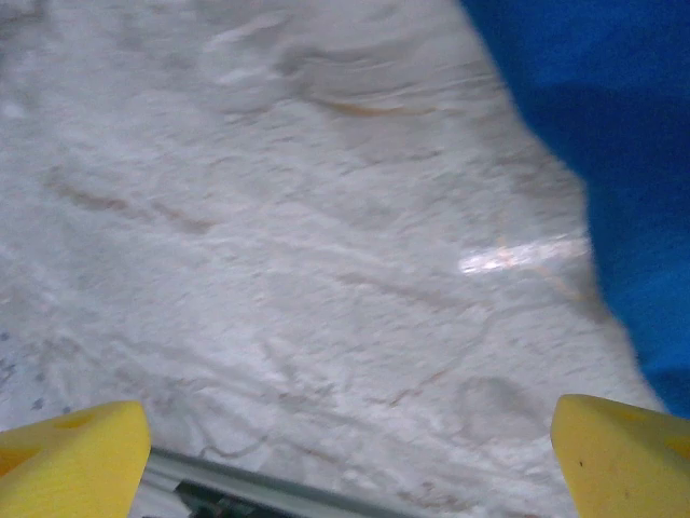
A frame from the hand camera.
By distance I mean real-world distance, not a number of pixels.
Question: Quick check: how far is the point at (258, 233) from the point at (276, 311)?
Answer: about 37 millimeters

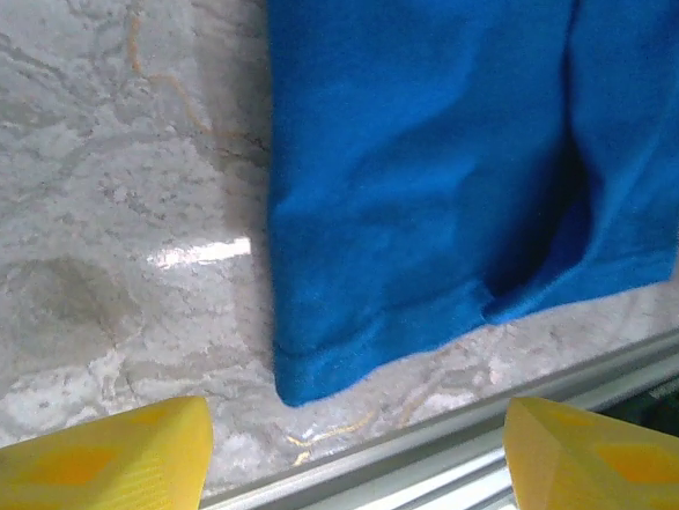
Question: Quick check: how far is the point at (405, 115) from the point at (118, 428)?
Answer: about 94 millimeters

